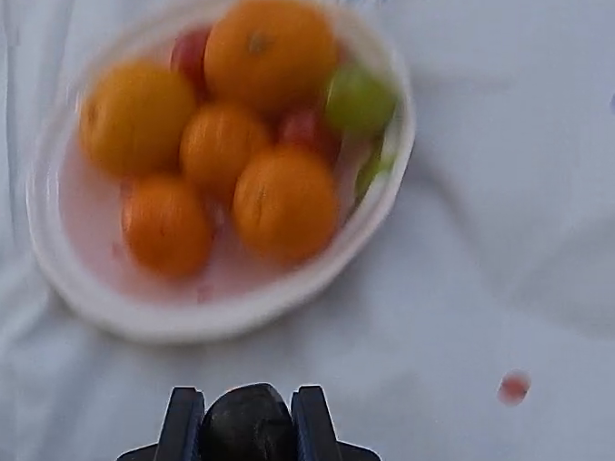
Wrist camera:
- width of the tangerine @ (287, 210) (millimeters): 42
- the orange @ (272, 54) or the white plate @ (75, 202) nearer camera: orange
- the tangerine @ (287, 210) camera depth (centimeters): 21.3
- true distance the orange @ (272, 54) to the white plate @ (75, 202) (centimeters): 12.9
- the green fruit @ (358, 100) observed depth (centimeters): 22.0
